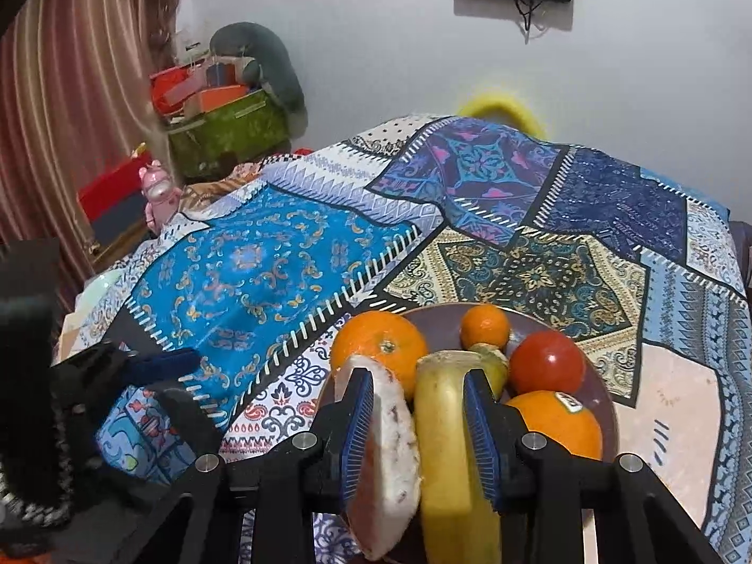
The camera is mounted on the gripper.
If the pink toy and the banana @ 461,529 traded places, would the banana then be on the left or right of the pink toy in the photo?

left

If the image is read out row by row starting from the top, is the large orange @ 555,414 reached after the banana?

no

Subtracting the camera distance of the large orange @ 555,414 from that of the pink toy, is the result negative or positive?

positive

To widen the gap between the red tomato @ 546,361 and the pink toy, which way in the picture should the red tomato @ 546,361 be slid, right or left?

right

